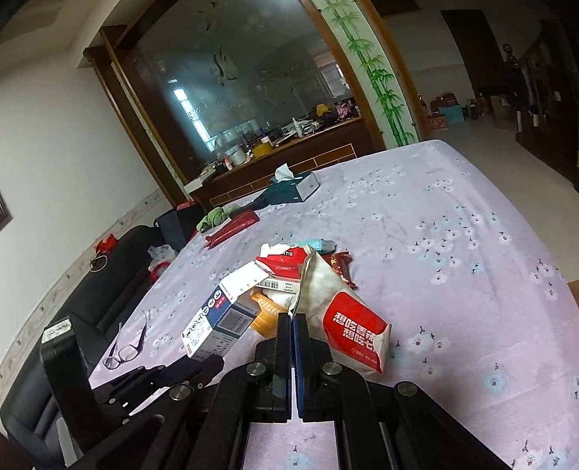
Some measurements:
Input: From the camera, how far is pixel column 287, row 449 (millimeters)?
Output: About 157 millimeters.
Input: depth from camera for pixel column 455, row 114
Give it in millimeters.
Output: It's roughly 3000 millimeters from the lens.
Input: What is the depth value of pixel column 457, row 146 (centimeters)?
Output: I'd say 234.1 centimeters.
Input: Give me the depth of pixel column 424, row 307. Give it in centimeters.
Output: The depth is 22.7 centimeters.
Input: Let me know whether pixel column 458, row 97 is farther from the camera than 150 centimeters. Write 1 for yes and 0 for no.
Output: 1
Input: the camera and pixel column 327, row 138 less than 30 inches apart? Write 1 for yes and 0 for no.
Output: 0
